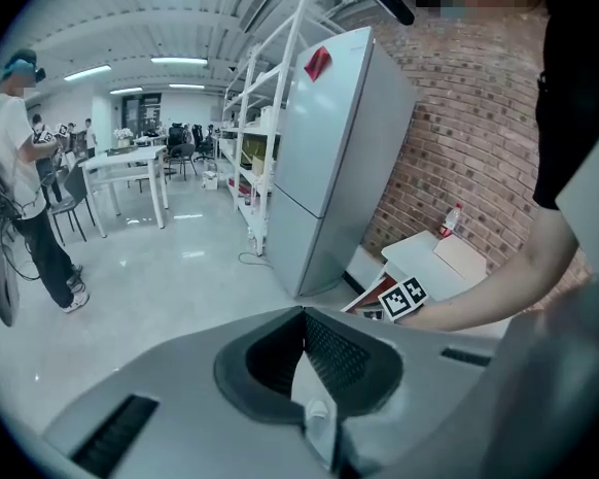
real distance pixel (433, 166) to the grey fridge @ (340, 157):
0.64 m
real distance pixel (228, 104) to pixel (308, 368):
3.43 m
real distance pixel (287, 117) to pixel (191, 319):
1.36 m
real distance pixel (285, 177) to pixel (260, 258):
0.78 m
